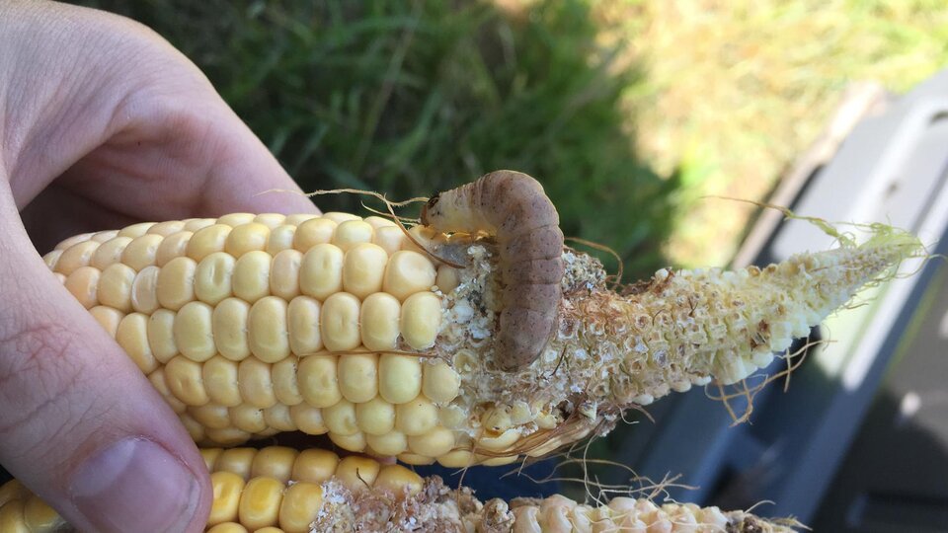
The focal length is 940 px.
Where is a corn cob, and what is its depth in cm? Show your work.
Pixel: (424, 332)
Endpoints: (92, 314), (909, 255)
Size in pixels = sqrt((909 - 92)^2 + (314 - 255)^2) = 819 px
Actual size ≈ 13.8 cm
Depth = focal length * actual size / size in pixels = 940 * 13.8 / 819 = 15.8 cm
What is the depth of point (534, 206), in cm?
14.4
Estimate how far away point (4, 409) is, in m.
0.15
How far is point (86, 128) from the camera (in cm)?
20.1
